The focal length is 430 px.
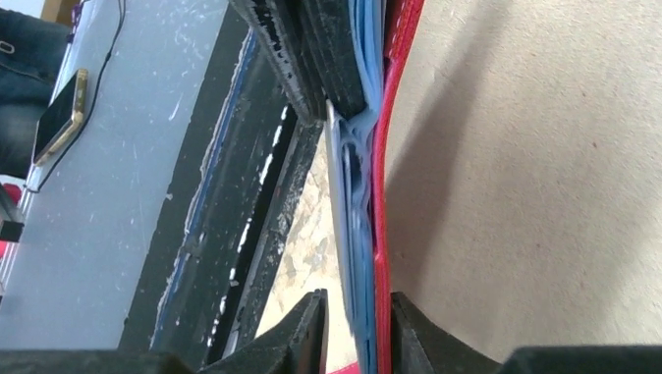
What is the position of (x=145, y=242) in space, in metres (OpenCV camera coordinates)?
(-0.150, 0.046, 0.355)

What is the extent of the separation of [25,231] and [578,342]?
71.4 cm

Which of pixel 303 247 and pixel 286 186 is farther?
pixel 286 186

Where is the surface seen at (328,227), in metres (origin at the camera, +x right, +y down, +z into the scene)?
(-0.001, 0.021, 0.226)

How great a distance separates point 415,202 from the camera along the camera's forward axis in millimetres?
190

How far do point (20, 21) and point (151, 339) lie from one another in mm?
881

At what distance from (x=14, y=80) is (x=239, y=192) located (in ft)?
2.675

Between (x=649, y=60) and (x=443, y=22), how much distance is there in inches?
3.61

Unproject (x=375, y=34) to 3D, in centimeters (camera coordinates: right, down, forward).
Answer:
(1.0, -3.2, 9.1)

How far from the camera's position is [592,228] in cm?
13.7

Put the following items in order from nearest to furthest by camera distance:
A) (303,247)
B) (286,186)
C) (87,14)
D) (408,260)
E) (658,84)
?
(658,84) < (408,260) < (303,247) < (286,186) < (87,14)

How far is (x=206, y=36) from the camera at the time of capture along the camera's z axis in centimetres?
35.9

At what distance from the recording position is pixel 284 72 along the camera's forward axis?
10.1cm

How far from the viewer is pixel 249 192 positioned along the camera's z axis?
277 mm

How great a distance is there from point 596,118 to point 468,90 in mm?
55

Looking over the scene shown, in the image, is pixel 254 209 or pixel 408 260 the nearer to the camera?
pixel 408 260

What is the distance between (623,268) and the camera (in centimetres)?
12.8

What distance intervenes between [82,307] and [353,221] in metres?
0.417

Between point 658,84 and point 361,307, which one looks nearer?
point 361,307

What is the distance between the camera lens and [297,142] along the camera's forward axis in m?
0.264

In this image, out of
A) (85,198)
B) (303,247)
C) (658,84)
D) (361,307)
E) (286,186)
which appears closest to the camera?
(361,307)

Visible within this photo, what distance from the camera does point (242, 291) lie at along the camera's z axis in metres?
0.274

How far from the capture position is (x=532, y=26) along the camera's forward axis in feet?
0.555
